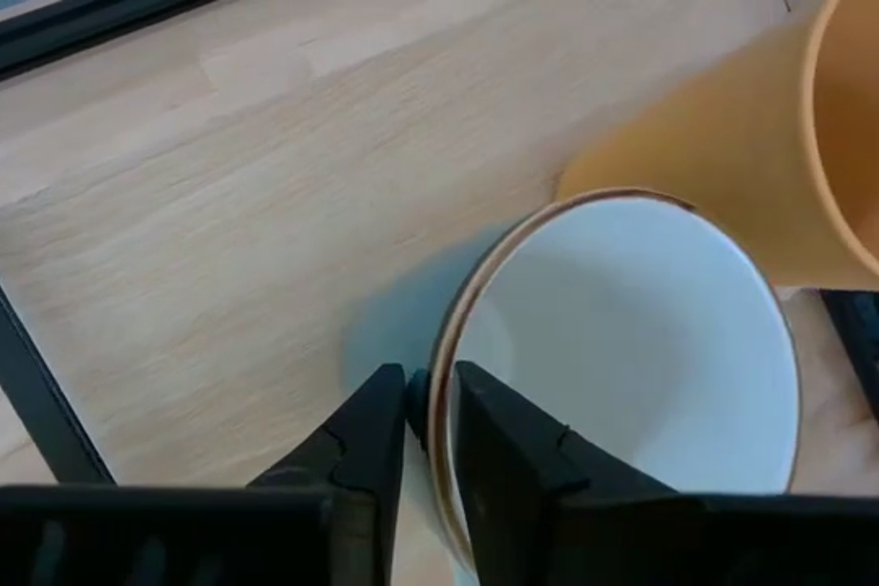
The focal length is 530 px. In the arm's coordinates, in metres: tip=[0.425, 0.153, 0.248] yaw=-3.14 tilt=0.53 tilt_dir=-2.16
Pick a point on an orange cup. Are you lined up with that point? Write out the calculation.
Orange cup: pixel (762, 144)
Going straight down, the gripper lands at: (325, 369)
Offset right in the image ≈ 0.085 m
Offset up in the image ≈ 0.059 m
Image right, in the arm's axes = (cos(yaw), sin(yaw)) = (cos(-3.14), sin(-3.14)) = (-1.000, -0.002)
Image up, in the arm's axes = (-sin(yaw), cos(yaw)) = (0.002, -1.000)
Move = offset right × image right + offset up × image up = 0.085 × (-1.000, -0.002) + 0.059 × (0.002, -1.000) = (-0.085, -0.059) m
Goal = tip + move = (0.425, 0.153) + (-0.085, -0.059) = (0.340, 0.094) m
Distance to move = √((-0.085)² + (-0.059)²) = 0.103 m
Lined up (within 0.02 m)? 0.103 ≥ 0.02, so no
